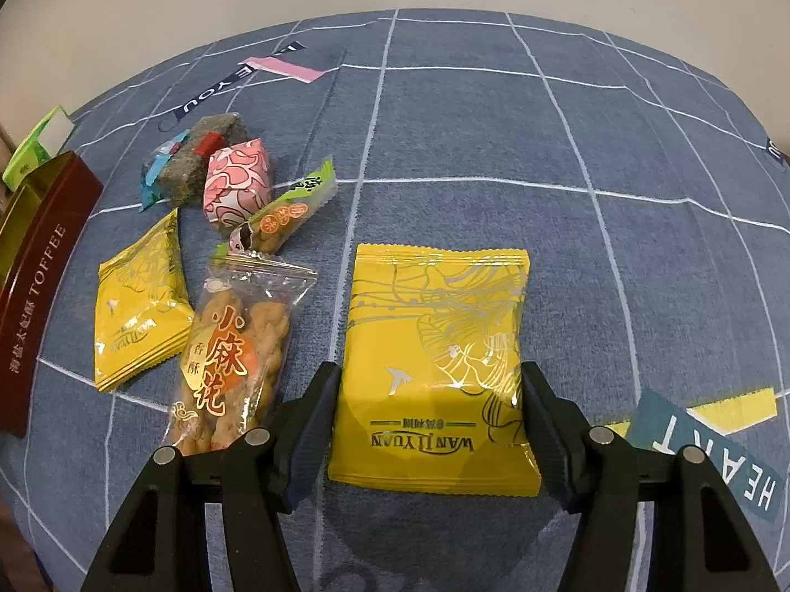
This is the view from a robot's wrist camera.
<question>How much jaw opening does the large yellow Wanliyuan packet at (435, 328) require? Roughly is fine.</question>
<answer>approximately 6 centimetres</answer>
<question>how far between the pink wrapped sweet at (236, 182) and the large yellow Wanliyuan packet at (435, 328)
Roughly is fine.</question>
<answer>approximately 12 centimetres</answer>
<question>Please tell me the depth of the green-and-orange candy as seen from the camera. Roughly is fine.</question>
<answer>approximately 13 centimetres</answer>
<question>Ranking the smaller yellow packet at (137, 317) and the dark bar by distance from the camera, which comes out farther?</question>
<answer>the dark bar</answer>
